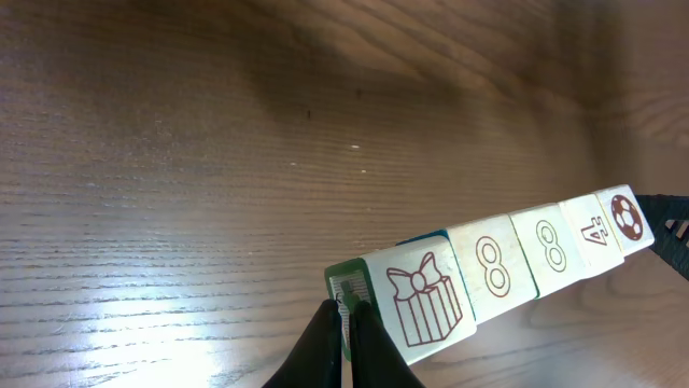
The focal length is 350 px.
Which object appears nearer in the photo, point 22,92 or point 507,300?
point 507,300

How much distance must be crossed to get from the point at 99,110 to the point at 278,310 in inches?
5.72

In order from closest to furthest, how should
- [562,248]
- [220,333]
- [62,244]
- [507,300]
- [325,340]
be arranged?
[325,340] → [507,300] → [562,248] → [62,244] → [220,333]

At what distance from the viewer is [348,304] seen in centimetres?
9.7

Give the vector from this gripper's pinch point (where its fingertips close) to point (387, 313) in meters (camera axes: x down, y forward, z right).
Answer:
(-0.002, -0.001, 0.012)

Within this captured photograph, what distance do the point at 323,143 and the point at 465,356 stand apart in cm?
24.2

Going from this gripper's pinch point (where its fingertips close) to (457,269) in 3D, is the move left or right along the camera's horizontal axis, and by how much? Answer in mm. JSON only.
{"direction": "right", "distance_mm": 35}

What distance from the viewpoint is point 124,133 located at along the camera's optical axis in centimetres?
16.5

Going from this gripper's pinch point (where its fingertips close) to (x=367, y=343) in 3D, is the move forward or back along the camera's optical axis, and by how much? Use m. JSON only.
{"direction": "back", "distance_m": 0.026}

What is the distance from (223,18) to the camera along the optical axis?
17.9 cm

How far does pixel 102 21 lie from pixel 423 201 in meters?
0.22

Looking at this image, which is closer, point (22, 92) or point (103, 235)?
point (22, 92)

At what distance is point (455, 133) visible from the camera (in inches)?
10.75

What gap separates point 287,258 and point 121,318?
0.09 meters

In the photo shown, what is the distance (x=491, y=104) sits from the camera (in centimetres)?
28.8

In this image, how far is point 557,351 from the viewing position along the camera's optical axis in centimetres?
40.9

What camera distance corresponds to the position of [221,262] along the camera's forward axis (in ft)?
0.65

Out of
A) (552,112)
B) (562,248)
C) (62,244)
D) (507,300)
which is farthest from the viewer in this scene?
(552,112)

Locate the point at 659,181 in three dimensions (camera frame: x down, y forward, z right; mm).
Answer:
(-19, 484, 438)

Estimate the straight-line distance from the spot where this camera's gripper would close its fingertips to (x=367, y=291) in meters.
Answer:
0.01

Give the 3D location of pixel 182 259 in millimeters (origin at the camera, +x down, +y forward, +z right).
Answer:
(34, 186, -88)

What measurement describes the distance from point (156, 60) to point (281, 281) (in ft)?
0.46

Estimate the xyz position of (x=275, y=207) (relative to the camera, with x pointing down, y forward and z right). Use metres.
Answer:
(0.007, 0.208, -0.043)

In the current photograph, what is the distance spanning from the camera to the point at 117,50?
15.9 cm

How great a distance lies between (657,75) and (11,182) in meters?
0.62

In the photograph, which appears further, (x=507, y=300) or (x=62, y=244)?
(x=62, y=244)

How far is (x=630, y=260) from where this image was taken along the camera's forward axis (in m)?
0.47
